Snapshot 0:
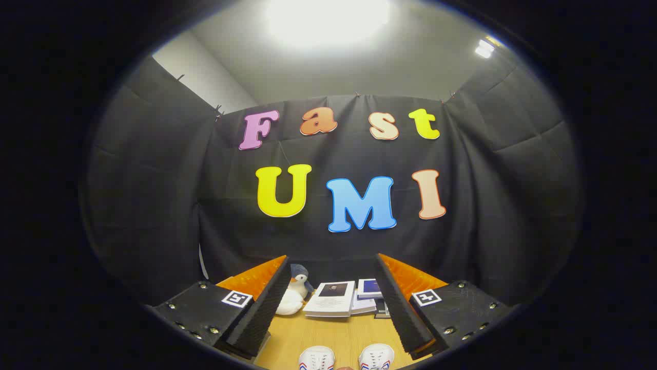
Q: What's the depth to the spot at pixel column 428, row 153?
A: 0.930 m.
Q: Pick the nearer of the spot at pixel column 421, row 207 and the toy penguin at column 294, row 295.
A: The toy penguin at column 294, row 295.
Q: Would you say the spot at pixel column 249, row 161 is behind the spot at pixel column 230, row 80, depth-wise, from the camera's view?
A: No.
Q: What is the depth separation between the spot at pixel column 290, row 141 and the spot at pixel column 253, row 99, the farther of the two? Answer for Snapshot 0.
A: 1.171 m.
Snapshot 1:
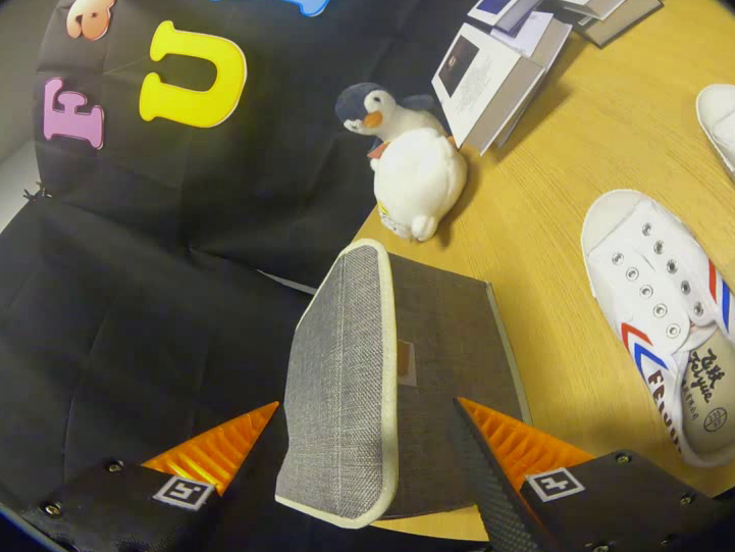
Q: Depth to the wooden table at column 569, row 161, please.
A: 0.299 m.
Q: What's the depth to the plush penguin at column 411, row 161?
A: 0.456 m.
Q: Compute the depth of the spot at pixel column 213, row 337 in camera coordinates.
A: 0.921 m.
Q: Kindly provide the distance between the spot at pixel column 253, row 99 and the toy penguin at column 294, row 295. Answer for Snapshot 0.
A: 3.013 m.
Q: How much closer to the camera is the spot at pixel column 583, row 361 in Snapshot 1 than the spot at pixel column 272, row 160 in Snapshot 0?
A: 0.754 m.
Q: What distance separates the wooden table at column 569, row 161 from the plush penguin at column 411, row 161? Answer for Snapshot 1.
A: 0.227 m.
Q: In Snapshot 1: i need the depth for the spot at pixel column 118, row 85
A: 0.585 m.
